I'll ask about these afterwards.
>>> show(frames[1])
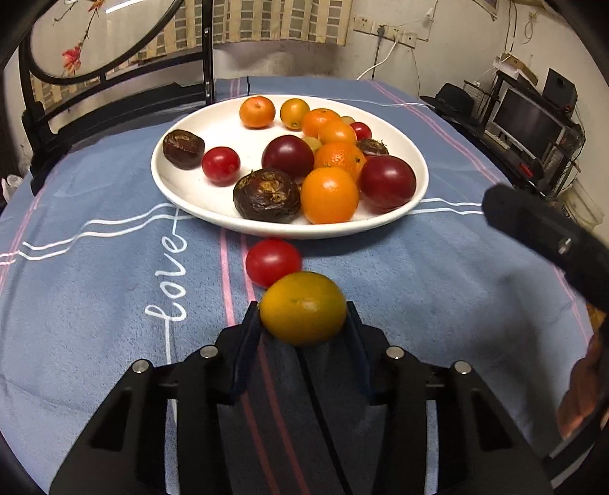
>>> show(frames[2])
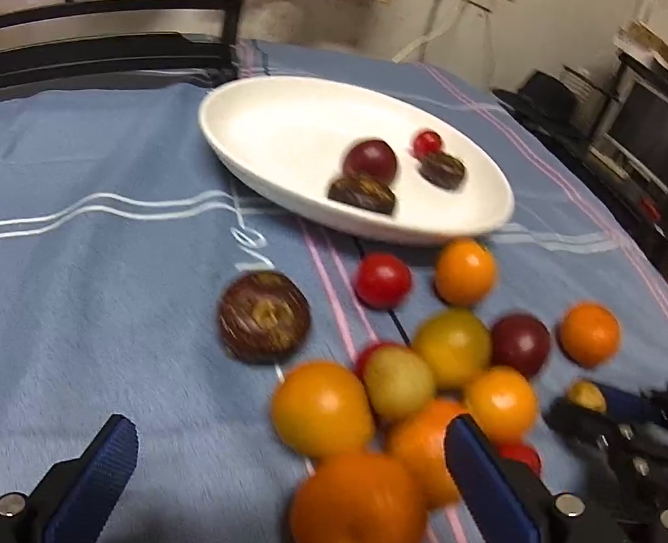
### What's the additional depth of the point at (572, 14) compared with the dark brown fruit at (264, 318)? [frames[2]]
0.936 m

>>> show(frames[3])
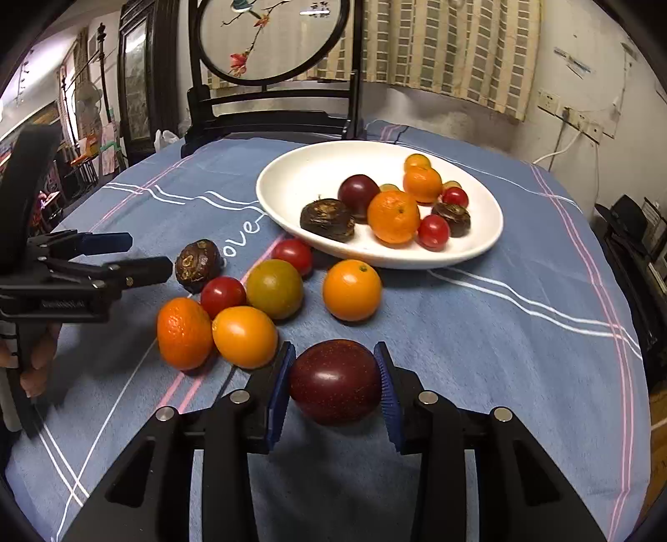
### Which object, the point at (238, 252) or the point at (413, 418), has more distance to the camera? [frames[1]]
The point at (238, 252)

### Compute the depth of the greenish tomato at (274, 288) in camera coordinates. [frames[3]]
0.147 m

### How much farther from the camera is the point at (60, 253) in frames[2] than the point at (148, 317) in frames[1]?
0.073 m

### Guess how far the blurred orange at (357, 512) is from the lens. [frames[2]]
0.102 m

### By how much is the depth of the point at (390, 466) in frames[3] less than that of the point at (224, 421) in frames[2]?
0.046 m

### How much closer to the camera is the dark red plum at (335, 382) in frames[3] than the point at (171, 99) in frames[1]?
0.155 m

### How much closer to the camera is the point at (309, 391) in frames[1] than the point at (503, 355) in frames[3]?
0.044 m

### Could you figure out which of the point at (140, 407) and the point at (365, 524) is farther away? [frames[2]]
The point at (140, 407)

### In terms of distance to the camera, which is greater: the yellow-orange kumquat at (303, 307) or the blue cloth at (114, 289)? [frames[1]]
The blue cloth

